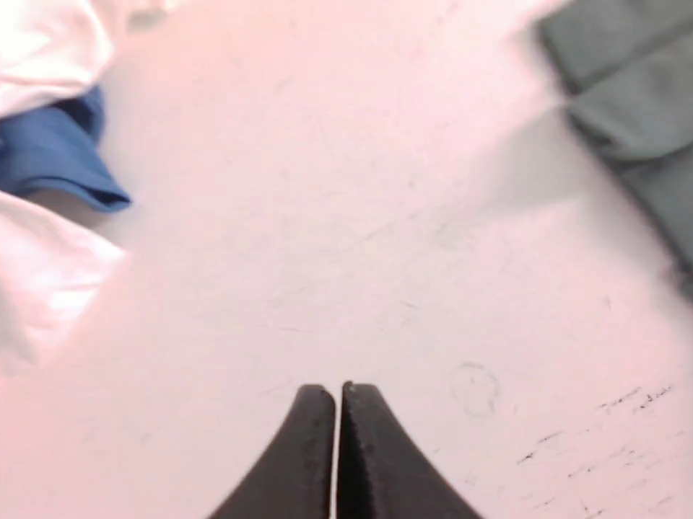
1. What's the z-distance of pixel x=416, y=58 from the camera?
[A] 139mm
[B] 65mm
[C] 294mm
C
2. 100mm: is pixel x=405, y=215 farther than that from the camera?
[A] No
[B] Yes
B
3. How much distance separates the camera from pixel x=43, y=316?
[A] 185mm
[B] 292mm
B
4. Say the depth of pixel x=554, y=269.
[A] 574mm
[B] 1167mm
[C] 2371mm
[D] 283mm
D
